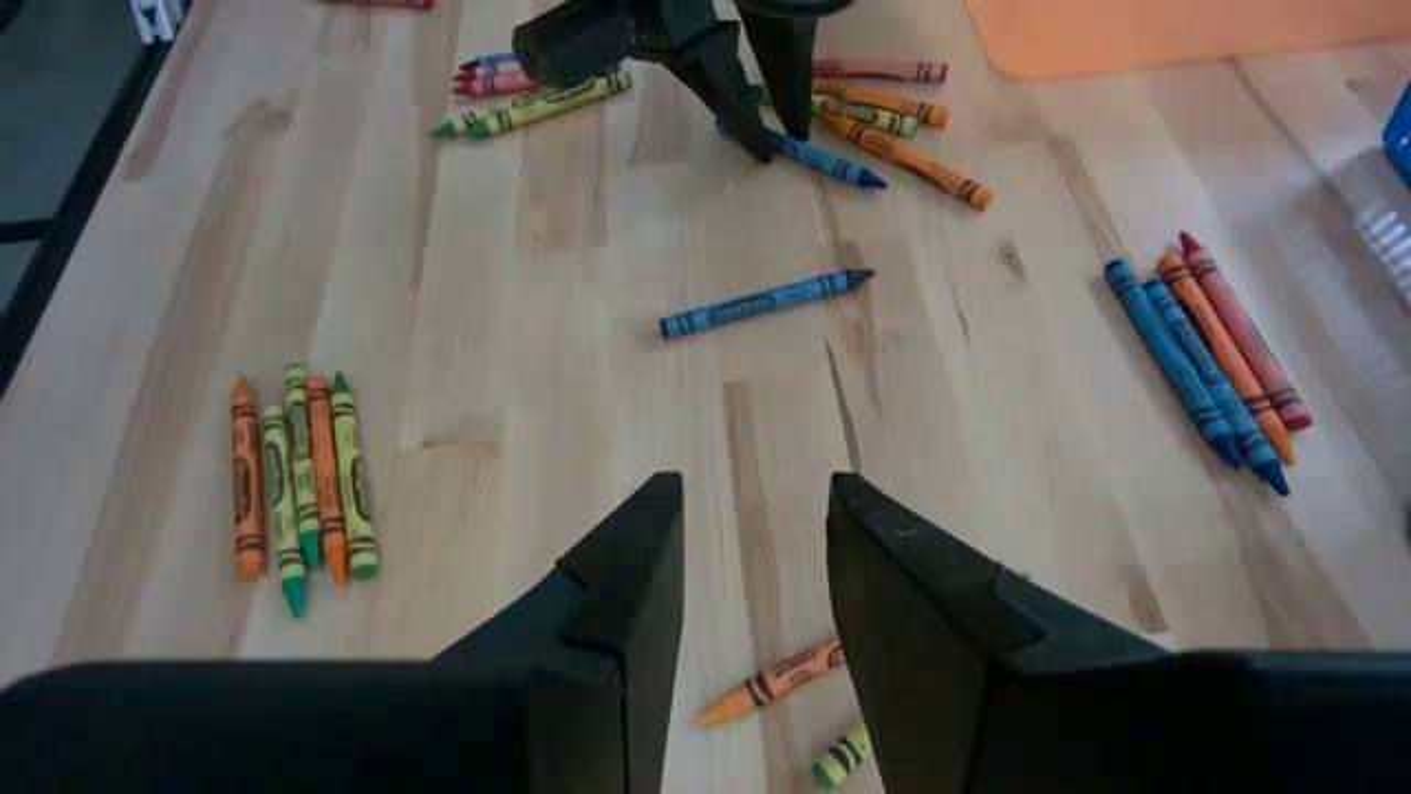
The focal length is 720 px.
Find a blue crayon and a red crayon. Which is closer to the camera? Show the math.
Blue crayon: at (1218, 433), depth: about 24.7 cm
Red crayon: at (1213, 283), depth: about 27.7 cm
Comparison: 24.7 < 27.7
Answer: blue crayon
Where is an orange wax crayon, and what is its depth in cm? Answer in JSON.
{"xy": [243, 398], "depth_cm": 29.5}
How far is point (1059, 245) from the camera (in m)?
0.301
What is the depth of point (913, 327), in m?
0.288
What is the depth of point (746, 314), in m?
0.295
